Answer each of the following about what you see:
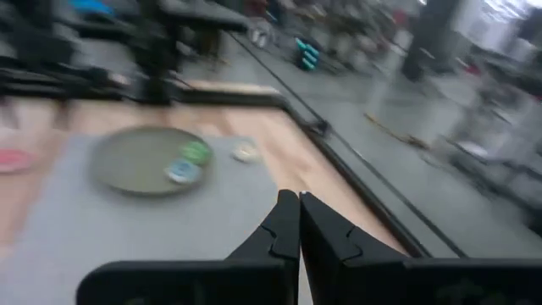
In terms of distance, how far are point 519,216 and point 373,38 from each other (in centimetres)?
350.7

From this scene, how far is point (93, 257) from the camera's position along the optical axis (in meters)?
0.319

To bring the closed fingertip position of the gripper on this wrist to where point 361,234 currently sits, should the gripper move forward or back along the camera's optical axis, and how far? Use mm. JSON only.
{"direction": "back", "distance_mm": 39}

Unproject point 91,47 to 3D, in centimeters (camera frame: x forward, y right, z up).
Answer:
(92.7, -61.7, 36.4)

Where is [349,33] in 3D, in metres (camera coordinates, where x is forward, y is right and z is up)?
(4.669, 1.318, 2.057)

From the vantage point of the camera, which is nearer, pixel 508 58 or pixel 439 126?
pixel 508 58

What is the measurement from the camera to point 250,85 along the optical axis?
2.953ft

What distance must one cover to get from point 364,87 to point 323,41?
3.482 feet

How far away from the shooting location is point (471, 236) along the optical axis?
6.565 feet

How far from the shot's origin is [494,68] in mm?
3429

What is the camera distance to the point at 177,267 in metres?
0.035

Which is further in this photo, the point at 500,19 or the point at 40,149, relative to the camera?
the point at 500,19

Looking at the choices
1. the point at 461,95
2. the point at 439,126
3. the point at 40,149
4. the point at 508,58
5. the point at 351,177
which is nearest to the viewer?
the point at 40,149

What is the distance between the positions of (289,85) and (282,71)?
581mm

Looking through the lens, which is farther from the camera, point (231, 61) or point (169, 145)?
point (231, 61)

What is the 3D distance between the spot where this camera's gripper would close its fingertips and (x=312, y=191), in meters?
0.423

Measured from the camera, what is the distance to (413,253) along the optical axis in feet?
1.415

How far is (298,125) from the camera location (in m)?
0.753

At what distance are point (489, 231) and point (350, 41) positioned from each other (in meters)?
3.682

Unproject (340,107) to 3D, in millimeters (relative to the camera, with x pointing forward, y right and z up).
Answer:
(3691, 923, 629)

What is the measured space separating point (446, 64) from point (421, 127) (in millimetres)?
1483

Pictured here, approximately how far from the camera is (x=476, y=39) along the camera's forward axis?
3.762 m

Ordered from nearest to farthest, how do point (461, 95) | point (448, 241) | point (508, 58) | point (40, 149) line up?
point (40, 149)
point (448, 241)
point (508, 58)
point (461, 95)

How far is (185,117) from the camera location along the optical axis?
0.655 metres

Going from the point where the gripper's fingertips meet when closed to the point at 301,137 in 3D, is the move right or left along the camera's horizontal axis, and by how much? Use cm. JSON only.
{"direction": "right", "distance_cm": 6.5}

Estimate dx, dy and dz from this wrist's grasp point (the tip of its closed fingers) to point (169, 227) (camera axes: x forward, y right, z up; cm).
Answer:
(27.2, -15.3, -8.4)

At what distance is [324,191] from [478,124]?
3897 mm
